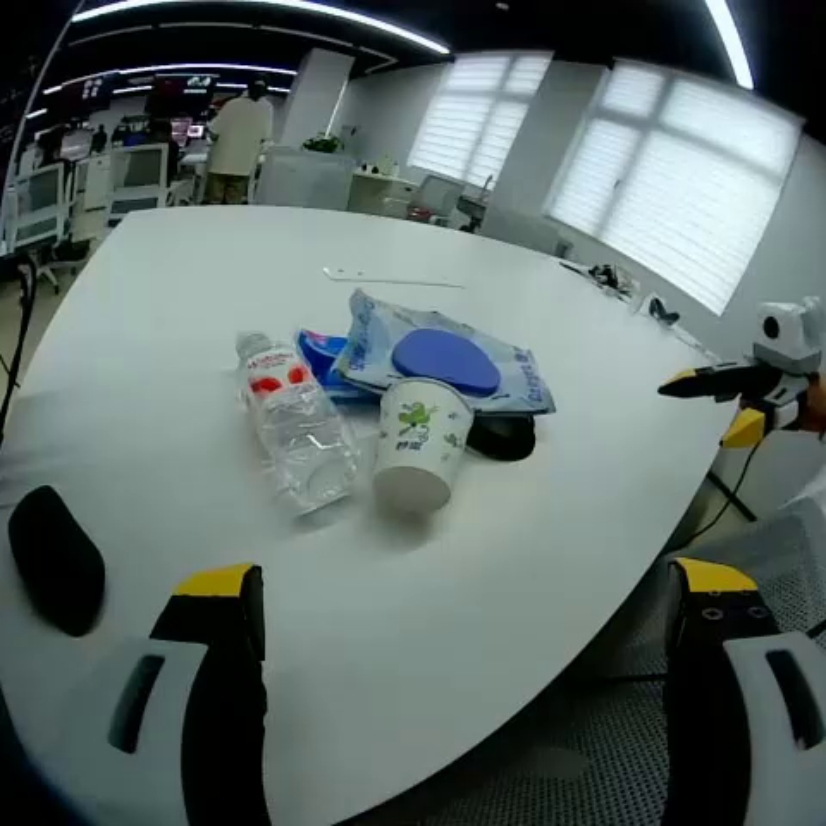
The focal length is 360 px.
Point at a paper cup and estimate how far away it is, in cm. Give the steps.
Position in the image: (425, 420)
Opposite edges: (417, 511), (429, 379)
Apparent size = sqrt((429 - 417)^2 + (511 - 379)^2) = 133 px
Real size: about 9.7 cm
Distance = focal length * real size / apparent size = 360 * 9.7 / 133 = 26.3 cm
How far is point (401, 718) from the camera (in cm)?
13.7
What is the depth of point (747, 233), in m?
1.639
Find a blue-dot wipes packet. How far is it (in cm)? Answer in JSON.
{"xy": [379, 322], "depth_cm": 34.2}
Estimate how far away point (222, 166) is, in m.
1.659
